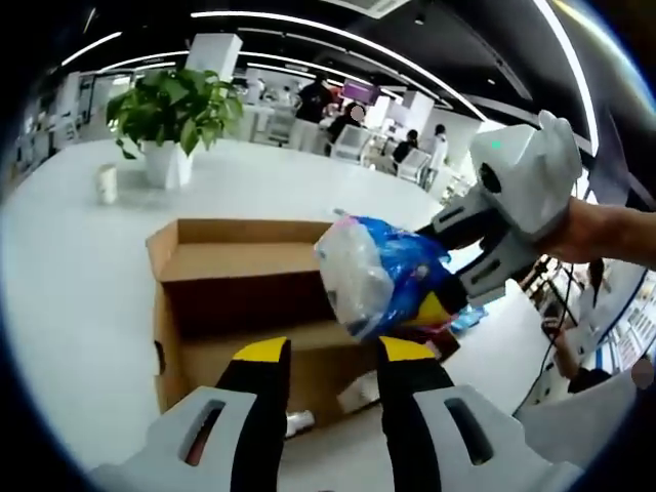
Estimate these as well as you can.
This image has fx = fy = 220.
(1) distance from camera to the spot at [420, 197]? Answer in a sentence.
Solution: Judging by eye, the spot at [420, 197] is 1.004 metres from the camera.
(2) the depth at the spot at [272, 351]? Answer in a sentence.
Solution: In camera coordinates, the spot at [272, 351] has a depth of 0.093 metres.
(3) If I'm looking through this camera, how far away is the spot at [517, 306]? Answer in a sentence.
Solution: From where the picture was taken, the spot at [517, 306] is about 0.483 metres away.
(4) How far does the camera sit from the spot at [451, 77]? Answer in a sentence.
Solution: The distance between the lens and the spot at [451, 77] is 3.449 metres.
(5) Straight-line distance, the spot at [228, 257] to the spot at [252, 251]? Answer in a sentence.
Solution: The spot at [252, 251] lies at a distance from the spot at [228, 257] of about 0.046 metres.
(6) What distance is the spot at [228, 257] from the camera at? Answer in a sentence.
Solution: The distance from the camera to the spot at [228, 257] is 0.243 metres.
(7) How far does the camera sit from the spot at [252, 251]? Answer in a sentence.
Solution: The distance between the camera and the spot at [252, 251] comes out to 0.285 metres.
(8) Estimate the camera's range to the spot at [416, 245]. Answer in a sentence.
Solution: The z-distance from the camera to the spot at [416, 245] is 0.152 metres.
